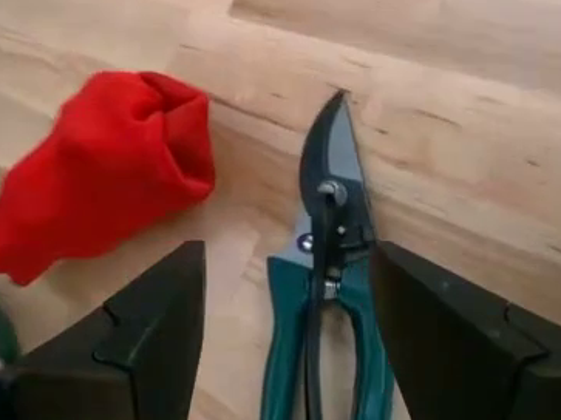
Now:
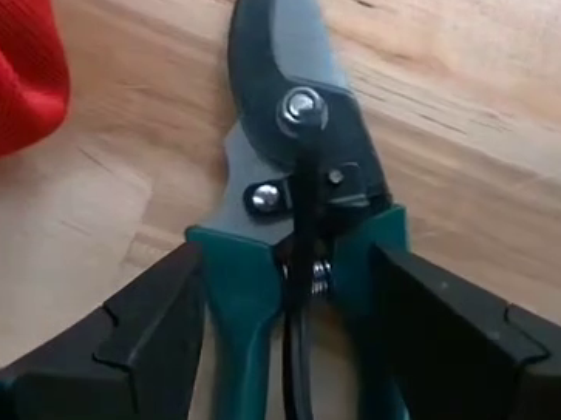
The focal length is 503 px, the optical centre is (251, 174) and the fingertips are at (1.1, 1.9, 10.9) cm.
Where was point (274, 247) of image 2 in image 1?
[310, 270]
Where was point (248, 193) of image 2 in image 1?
[300, 239]
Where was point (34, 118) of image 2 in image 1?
[189, 193]
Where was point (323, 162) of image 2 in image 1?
[340, 222]
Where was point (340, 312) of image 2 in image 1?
[349, 314]
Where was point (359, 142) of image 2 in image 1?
[362, 211]
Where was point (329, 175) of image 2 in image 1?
[337, 229]
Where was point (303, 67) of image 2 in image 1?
[340, 170]
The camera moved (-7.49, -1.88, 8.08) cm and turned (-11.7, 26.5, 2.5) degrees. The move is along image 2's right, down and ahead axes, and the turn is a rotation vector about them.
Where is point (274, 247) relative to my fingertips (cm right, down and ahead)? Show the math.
Match in image 1: (310, 270)
Lens distortion: small
Corrected for the turn = (310, 270) rotated by (11.7, -26.5, -2.5) degrees = (72, 169)
Parallax in x = 72 - 274 = -202 px
Pixels from centre = 72 - 251 = -179 px
Depth = (focal length * move right - pixels from centre * move ahead) / parallax = (503 * (-7.49) - (-179) * 8.08) / (-202) = (-3767.47 - (-1446.32)) / (-202) = -2321.15 / (-202) = 11.5 cm
Right of the camera = (x - centre x) * depth / focal length = (274 - 251) * 11.5 / 503 = 0.5 cm
Down from the camera = (y - centre y) * depth / focal length = (247 - 174) * 11.5 / 503 = 1.7 cm
Offset = (right, down, depth) - fingertips = (0.5, 1.7, 11.5) - (1.1, 1.9, 10.9) = (-0.6, -0.2, 0.6) cm
Between the fingers? maybe
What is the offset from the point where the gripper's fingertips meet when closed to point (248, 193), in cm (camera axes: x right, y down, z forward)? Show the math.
Match in image 1: (300, 239)
Lens distortion: small
Corrected for the turn = (300, 239) rotated by (11.7, -26.5, -2.5) degrees = (59, 138)
Parallax in x = 59 - 248 = -189 px
Pixels from centre = 59 - 251 = -192 px
Depth = (focal length * move right - pixels from centre * move ahead) / parallax = (503 * (-7.49) - (-192) * 8.08) / (-189) = (-3767.47 - (-1551.36)) / (-189) = -2216.11 / (-189) = 11.7 cm
Right of the camera = (x - centre x) * depth / focal length = (248 - 251) * 11.7 / 503 = -0.1 cm
Down from the camera = (y - centre y) * depth / focal length = (193 - 174) * 11.7 / 503 = 0.4 cm
Offset = (right, down, depth) - fingertips = (-0.1, 0.4, 11.7) - (1.1, 1.9, 10.9) = (-1.2, -1.5, 0.8) cm
Between the fingers? maybe
